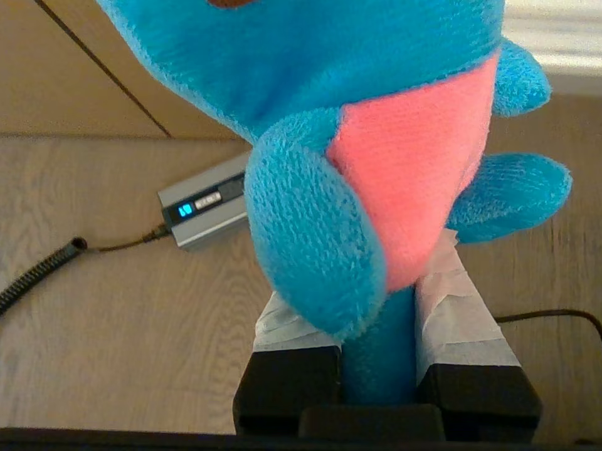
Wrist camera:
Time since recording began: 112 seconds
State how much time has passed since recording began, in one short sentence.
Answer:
112 seconds have passed since recording began.
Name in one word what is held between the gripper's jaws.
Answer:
Toy
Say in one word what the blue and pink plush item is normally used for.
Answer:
Play
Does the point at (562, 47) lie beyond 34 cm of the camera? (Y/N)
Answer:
Y
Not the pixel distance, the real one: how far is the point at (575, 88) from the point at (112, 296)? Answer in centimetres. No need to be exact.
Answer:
My estimate is 85 cm.
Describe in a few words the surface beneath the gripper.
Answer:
A wood-look floor
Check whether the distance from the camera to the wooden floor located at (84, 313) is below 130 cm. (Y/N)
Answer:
Y
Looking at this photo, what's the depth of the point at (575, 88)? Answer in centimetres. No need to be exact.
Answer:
Maybe 67 cm.
